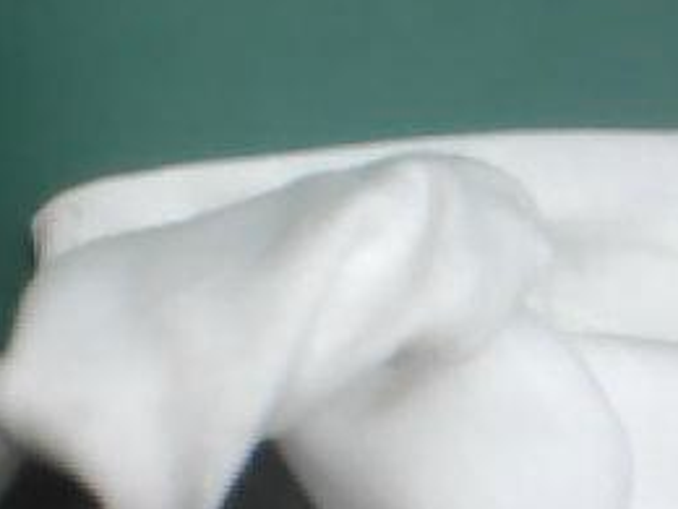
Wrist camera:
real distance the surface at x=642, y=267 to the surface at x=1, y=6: 0.132 m.
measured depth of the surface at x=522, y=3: 0.269 m.
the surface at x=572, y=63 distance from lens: 0.268 m.
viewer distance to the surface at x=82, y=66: 0.251 m.
